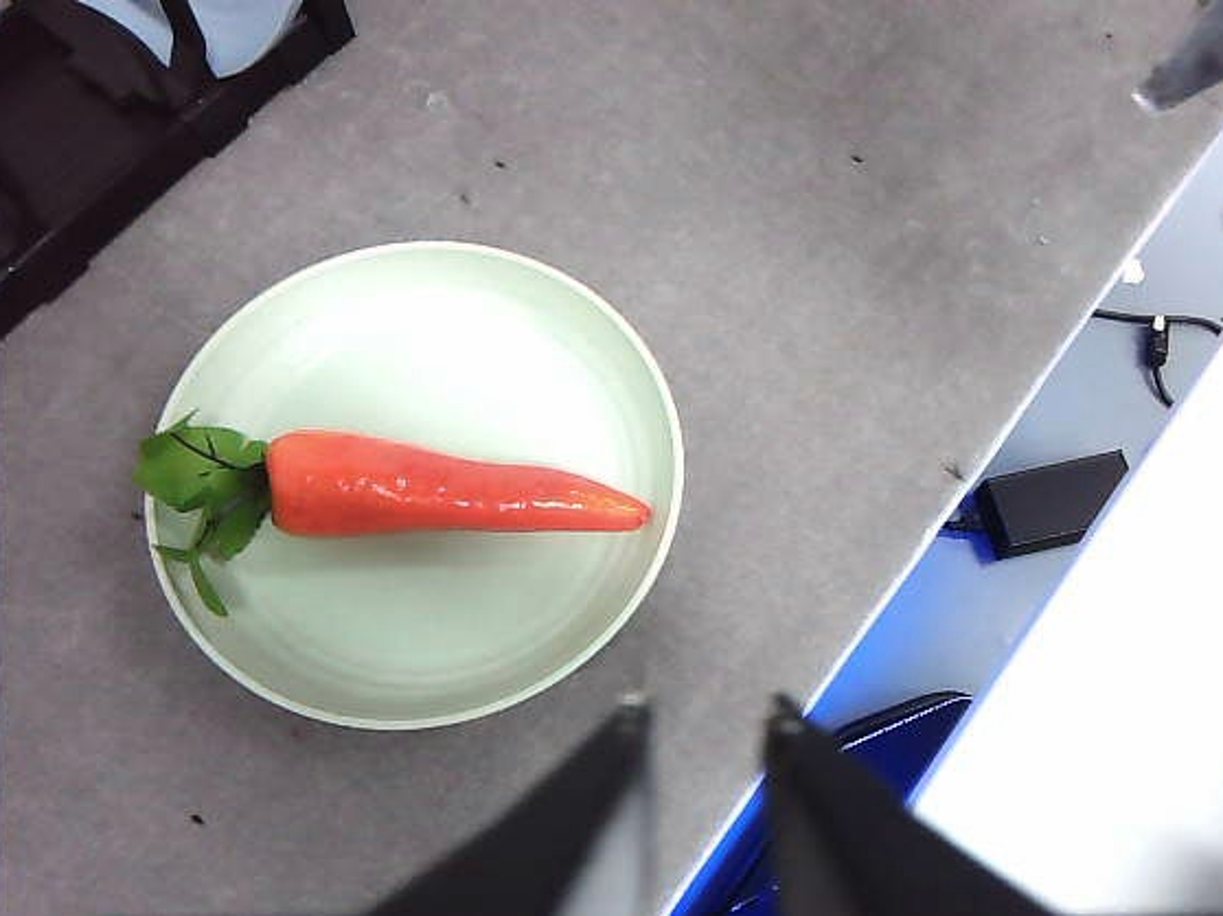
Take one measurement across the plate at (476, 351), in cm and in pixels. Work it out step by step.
Actual size ≈ 19.8 cm
Edge pixels: (403, 727), (435, 244)
Size in pixels = √((435 - 403)² + (727 - 244)²) = 484 px
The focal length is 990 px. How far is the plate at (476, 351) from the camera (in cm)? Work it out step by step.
Distance = focal length × actual size / size in pixels = 990 × 19.8 / 484 = 40.5 cm
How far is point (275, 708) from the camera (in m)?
0.369
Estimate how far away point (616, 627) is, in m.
0.366
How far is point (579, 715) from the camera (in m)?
0.376
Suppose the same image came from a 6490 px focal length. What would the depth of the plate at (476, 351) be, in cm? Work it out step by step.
Distance = focal length × actual size / size in pixels = 6490 × 19.8 / 484 = 265.5 cm
